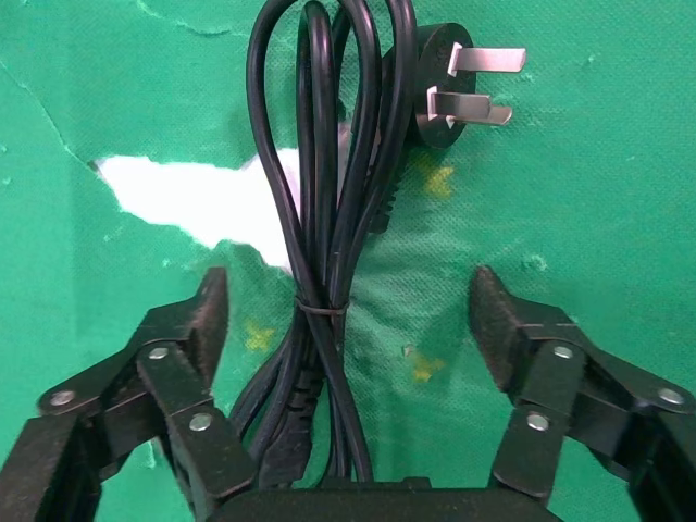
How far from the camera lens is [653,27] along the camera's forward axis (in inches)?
5.97

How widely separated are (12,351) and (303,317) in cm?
15.4

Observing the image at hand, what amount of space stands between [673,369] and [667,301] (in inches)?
0.93

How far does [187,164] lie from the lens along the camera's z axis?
0.180 m

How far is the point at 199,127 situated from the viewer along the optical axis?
177 millimetres

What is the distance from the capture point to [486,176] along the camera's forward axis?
16.5cm

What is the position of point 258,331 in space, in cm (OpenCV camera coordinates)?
(-3.6, 2.8, 18.6)

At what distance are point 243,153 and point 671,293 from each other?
156 millimetres

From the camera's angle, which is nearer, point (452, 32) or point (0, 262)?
point (452, 32)

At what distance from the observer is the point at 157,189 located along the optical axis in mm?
184

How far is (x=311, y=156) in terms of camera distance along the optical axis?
0.470ft

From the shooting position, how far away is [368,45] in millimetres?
127

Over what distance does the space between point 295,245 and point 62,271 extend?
0.120m

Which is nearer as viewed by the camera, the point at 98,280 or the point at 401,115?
the point at 401,115

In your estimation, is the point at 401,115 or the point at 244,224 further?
the point at 244,224

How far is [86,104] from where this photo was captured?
18.3cm

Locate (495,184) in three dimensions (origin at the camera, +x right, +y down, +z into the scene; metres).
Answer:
(0.050, -0.026, 0.165)

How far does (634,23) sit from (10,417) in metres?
0.299

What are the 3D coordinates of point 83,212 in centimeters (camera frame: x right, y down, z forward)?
(-11.1, -2.0, 19.1)

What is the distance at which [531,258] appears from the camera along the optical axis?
16.7 cm
